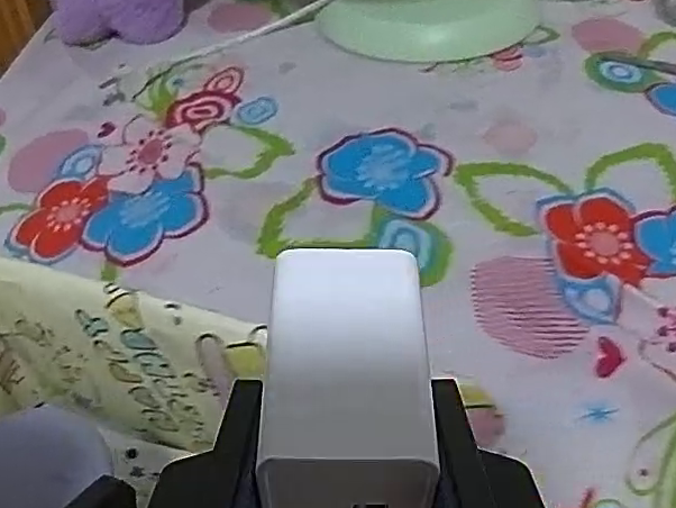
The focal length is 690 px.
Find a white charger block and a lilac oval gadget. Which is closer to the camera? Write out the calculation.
White charger block: pixel (345, 459), depth ≈ 9.0 cm
Lilac oval gadget: pixel (26, 464), depth ≈ 13.9 cm
Comparison: 9.0 < 13.9
Answer: white charger block
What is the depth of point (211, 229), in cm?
35.8
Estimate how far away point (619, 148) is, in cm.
37.6
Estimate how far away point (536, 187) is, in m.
0.358
